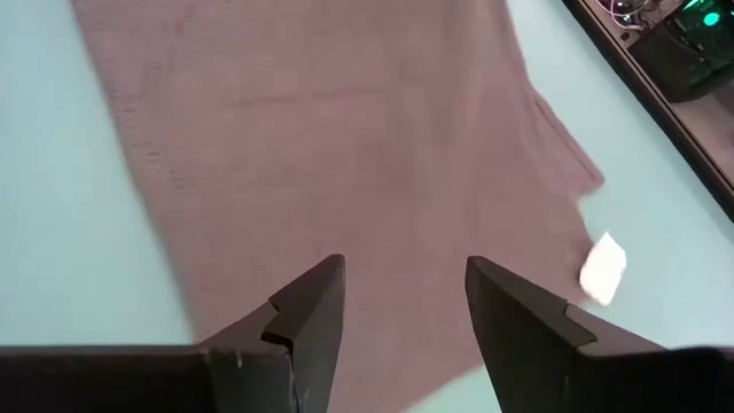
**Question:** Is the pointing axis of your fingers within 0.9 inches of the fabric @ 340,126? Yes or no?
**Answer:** No.

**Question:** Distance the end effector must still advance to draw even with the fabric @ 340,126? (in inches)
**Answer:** 7.7 inches.

